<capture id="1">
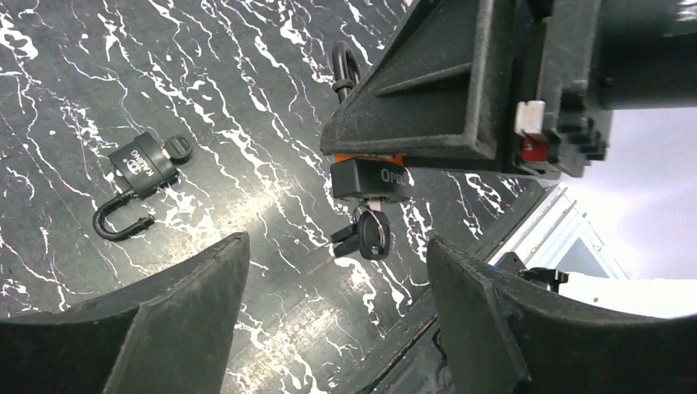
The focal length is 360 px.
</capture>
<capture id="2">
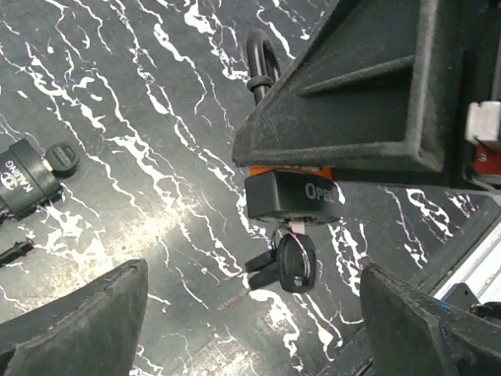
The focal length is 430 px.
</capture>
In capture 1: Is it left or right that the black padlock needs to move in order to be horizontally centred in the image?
Right.
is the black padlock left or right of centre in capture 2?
Left.
